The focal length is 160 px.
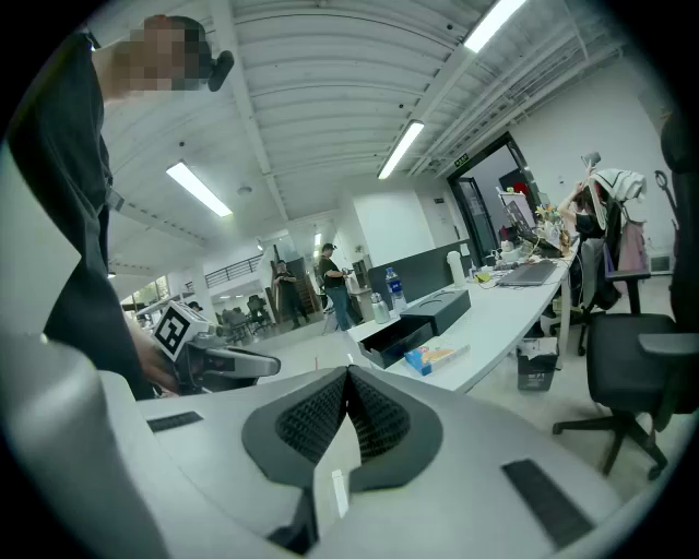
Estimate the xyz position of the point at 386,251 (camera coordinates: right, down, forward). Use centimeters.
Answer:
(66.7, -58.5, 292.4)

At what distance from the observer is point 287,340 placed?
3552 mm

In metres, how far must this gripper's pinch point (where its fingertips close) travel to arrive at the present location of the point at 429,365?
0.285

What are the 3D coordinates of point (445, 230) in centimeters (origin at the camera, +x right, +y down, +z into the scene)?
(215.0, -119.2, 331.0)

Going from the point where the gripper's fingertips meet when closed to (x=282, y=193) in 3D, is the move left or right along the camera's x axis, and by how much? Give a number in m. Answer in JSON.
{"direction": "left", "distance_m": 1.228}

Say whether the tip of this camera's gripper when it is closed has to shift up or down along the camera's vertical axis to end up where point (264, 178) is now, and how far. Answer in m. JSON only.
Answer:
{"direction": "up", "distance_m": 1.567}

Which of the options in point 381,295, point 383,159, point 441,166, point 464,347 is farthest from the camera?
point 441,166

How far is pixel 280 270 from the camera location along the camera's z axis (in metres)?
3.643

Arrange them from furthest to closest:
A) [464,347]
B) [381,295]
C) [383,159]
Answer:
[383,159]
[381,295]
[464,347]

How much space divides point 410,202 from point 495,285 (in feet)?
9.964

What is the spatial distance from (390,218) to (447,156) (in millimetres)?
1860

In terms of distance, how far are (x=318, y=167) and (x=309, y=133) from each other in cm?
70.1

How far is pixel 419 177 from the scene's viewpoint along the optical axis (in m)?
3.211

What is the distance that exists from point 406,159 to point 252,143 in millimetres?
2709

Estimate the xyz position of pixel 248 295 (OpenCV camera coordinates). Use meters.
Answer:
(-2.390, 0.273, 3.542)

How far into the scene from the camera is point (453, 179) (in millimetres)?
3307

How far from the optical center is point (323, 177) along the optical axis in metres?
2.636

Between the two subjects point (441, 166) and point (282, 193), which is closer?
point (282, 193)

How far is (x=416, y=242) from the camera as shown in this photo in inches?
120.64

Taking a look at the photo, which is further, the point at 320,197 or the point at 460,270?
the point at 320,197

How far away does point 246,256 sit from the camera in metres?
3.598

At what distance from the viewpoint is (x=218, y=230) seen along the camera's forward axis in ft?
9.771

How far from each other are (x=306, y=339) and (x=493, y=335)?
3674 millimetres

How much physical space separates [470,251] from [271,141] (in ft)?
7.909

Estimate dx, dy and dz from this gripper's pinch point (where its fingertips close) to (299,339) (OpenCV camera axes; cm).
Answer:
(-113.2, 121.6, 348.5)

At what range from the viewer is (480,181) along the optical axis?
296.6 centimetres
